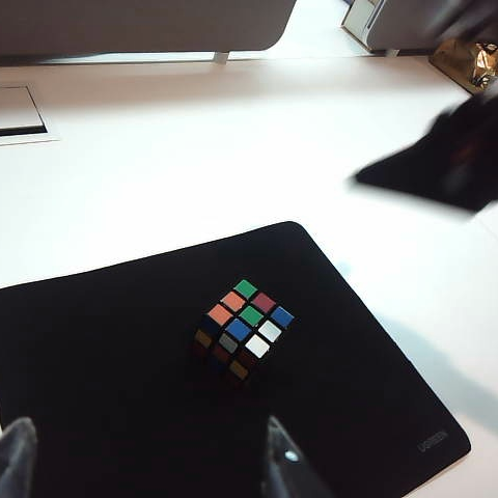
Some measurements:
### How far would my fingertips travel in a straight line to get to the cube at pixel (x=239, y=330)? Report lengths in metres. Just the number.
0.284

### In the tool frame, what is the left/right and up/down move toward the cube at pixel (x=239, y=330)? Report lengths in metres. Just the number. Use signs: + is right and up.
(0.043, -0.157)

